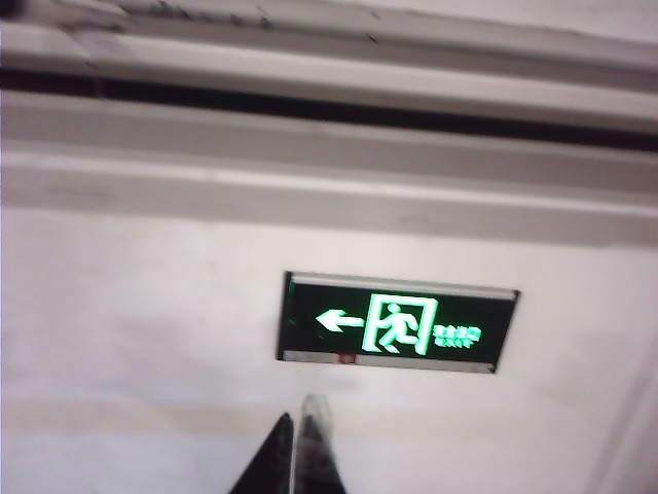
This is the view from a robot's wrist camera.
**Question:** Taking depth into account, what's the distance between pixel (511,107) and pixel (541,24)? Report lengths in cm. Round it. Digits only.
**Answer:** 6

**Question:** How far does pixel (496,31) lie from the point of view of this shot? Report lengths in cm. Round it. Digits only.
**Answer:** 32

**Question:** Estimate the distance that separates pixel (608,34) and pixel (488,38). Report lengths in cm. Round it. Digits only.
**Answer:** 9

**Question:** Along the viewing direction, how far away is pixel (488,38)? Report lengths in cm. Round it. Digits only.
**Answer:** 32

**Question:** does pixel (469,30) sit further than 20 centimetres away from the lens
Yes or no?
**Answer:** Yes.

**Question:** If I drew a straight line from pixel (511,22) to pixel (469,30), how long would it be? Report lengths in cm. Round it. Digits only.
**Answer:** 3

